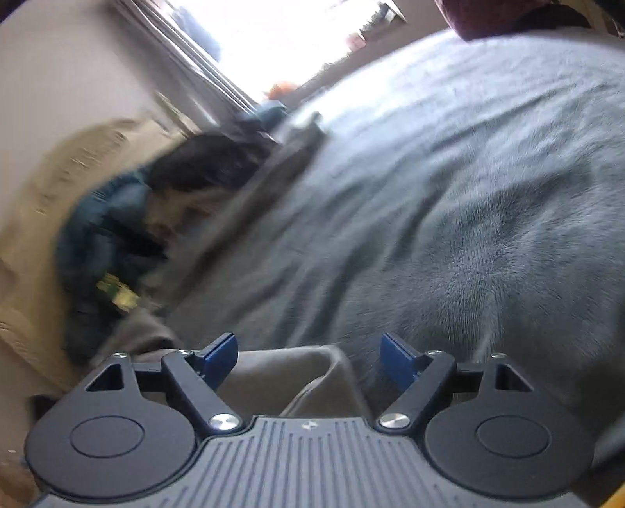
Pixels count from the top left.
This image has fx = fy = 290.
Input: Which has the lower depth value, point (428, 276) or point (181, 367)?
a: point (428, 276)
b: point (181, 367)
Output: b
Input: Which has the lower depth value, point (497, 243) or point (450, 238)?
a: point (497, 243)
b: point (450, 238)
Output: a
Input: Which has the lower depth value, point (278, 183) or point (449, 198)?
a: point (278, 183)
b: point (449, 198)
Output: b
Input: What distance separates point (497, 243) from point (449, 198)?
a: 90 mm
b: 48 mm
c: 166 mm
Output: a
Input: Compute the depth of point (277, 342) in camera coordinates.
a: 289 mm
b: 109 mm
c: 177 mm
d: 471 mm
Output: a
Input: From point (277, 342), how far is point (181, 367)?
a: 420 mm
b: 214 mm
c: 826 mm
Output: b
